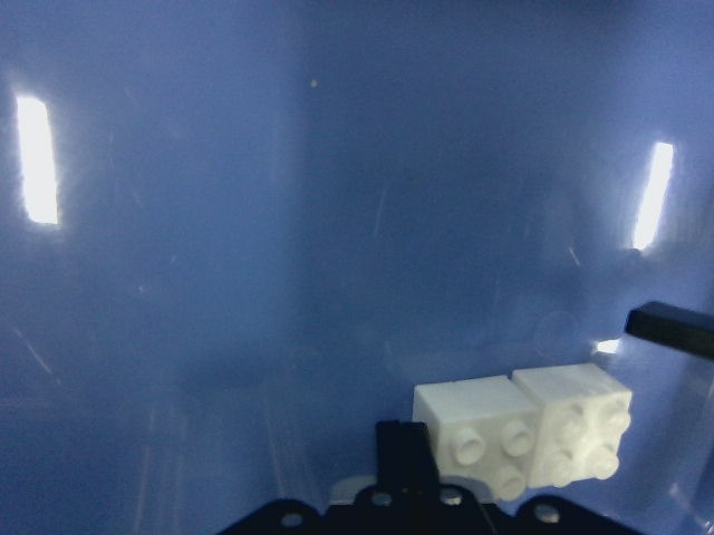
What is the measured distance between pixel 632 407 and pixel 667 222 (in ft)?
0.233

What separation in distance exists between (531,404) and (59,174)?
0.140 m

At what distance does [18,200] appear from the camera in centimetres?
11.5

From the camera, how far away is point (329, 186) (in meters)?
0.134

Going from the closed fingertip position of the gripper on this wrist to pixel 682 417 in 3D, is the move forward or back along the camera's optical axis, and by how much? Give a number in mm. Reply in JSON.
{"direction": "forward", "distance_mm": 43}

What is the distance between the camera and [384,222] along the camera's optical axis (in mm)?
142

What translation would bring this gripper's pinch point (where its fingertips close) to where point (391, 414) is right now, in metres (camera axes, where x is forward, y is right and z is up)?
(0.002, -0.003, 0.012)

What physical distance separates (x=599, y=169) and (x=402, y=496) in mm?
110

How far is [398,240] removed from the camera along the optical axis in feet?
0.475

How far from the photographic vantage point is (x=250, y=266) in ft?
0.443

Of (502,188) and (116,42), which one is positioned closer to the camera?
(116,42)

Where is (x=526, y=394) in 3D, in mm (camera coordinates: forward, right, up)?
(162, 52, -39)

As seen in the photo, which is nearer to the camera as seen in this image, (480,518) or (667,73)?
(480,518)

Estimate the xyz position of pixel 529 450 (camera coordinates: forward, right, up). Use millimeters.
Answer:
(155, 51, -54)

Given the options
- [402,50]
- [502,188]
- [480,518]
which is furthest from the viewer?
[502,188]

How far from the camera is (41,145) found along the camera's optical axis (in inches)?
4.47

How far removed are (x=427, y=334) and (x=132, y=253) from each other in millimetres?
86

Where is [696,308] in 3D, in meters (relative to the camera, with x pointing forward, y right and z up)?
(0.186, 0.122, -0.014)

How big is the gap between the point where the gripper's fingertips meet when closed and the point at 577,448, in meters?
0.056

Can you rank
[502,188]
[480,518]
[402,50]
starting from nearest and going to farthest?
1. [480,518]
2. [402,50]
3. [502,188]

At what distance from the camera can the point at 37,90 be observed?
110mm

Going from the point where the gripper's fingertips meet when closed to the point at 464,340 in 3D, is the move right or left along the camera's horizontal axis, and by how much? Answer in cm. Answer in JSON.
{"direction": "right", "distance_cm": 2.0}

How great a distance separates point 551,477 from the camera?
0.162 meters

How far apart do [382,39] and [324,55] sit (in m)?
0.015

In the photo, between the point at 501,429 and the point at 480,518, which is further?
the point at 501,429

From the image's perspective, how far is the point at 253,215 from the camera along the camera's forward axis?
13.1 centimetres

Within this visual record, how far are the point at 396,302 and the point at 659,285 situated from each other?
9.6cm
